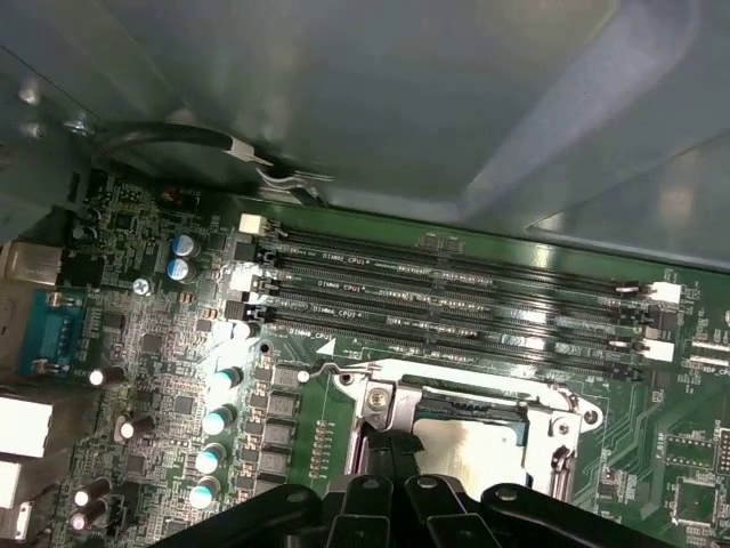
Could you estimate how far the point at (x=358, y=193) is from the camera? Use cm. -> 16.5 cm
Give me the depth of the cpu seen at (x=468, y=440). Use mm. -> 163 mm
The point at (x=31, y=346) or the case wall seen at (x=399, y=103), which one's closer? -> the case wall seen at (x=399, y=103)
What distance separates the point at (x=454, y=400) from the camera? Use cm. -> 16.6 cm
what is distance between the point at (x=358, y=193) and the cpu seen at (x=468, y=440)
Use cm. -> 9.8 cm
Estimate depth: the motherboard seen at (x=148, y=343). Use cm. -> 17.0 cm
